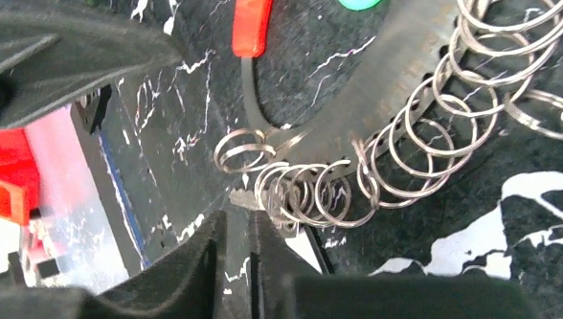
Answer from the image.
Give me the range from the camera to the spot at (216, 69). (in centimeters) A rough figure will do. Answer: About 20 centimetres.
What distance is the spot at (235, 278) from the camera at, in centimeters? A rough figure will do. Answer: About 22 centimetres.
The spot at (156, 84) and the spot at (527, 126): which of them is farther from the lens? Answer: The spot at (156, 84) lies farther out.
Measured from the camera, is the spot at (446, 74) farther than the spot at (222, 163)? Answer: no
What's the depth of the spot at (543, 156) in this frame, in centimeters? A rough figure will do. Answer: Somewhere near 10 centimetres.
